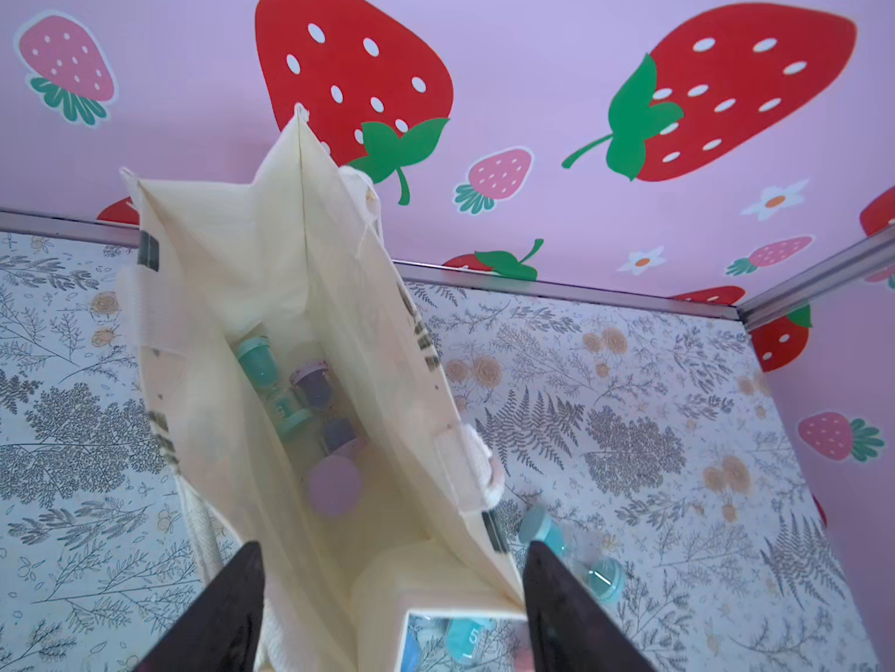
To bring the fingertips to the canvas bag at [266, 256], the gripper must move 3.9 in to the left, 0.0 in up and 8.9 in forward.
